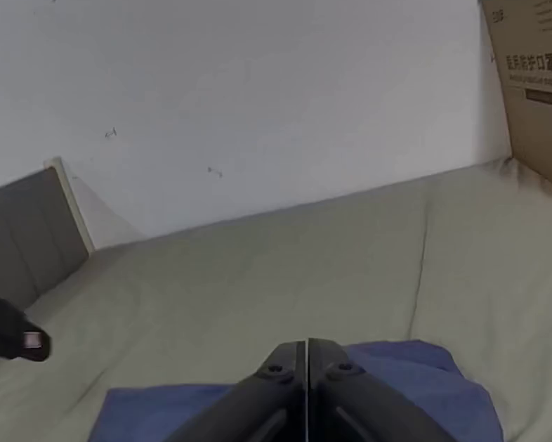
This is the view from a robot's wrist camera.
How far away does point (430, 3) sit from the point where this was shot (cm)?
95.9 cm
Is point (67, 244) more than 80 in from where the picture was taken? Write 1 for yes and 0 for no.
0
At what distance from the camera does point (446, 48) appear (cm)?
100.0 cm
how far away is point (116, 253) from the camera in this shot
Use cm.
131.6 cm
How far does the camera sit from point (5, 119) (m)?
1.337 m
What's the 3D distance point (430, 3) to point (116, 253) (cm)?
128.2 cm
